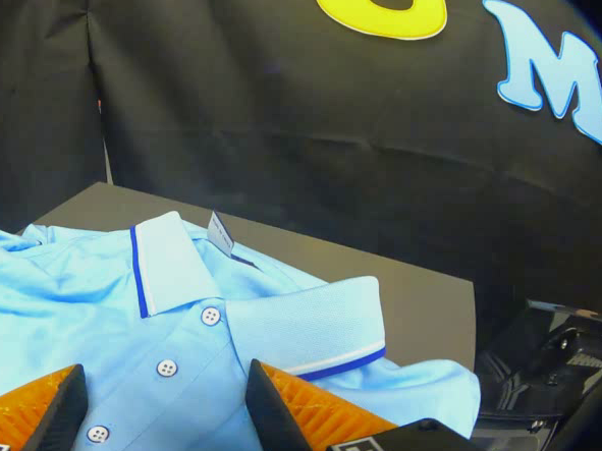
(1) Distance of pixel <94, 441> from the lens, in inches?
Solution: 3.3 inches.
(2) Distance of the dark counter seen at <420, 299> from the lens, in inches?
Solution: 8.6 inches.
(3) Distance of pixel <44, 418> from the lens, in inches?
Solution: 2.6 inches.
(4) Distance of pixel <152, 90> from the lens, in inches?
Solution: 23.7 inches.
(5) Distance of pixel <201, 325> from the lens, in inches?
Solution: 5.8 inches.
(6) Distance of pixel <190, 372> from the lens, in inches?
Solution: 5.0 inches.
